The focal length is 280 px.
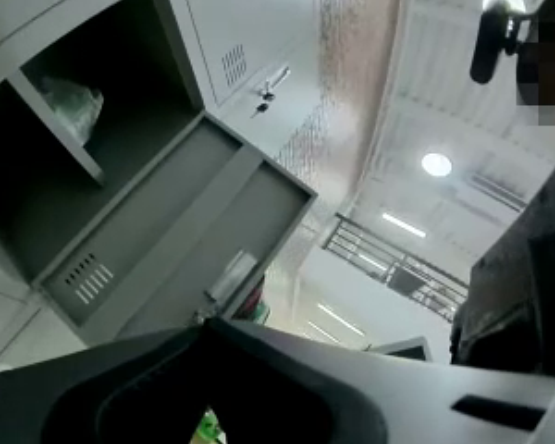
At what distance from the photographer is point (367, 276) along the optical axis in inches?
196.99

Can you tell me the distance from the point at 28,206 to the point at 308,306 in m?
5.719

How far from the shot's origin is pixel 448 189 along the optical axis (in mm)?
4927

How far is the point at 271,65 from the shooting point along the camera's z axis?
1.947ft

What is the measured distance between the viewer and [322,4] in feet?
4.756

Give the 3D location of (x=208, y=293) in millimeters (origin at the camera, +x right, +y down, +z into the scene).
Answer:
(-103, 111, 416)

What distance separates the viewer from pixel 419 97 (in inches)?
162.42

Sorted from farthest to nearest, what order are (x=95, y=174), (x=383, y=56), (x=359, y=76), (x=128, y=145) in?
(x=383, y=56) > (x=359, y=76) > (x=128, y=145) > (x=95, y=174)

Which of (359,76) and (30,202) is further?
(359,76)

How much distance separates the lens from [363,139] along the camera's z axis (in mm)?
4459

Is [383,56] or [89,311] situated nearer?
[89,311]

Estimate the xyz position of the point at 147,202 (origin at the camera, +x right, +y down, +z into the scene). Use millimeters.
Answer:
(-211, -30, 421)

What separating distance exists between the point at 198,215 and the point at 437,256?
611.3 centimetres

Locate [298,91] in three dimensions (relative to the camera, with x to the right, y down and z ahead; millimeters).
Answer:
(75, -381, 784)

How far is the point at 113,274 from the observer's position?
14.83 inches

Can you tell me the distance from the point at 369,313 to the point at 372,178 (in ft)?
8.699

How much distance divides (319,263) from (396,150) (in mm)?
2499

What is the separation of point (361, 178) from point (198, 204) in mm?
5821

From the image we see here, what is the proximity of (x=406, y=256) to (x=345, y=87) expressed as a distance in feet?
12.298

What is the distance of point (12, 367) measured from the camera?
340 millimetres

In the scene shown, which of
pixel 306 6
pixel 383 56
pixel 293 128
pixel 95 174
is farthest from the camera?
pixel 383 56

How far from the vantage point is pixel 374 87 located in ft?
11.916

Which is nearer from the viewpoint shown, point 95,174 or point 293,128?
point 95,174
